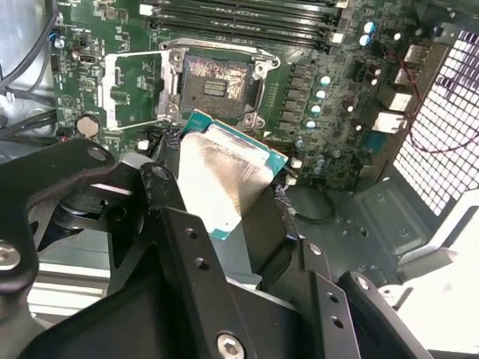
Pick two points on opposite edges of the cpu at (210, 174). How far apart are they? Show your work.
Physical size: about 3.7 cm
Edge pixels: (179, 158), (254, 199)
Size in the image = sqrt((254 - 179)^2 + (199 - 158)^2) = 85 px
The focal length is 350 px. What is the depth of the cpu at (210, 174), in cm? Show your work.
Distance from the camera = focal length * physical size / size in the image = 350 * 3.7 / 85 = 15.2 cm
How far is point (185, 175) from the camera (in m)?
0.145
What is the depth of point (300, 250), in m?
0.116
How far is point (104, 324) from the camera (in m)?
0.063
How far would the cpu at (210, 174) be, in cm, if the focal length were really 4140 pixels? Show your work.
Distance from the camera = focal length * physical size / size in the image = 4140 * 3.7 / 85 = 180.2 cm
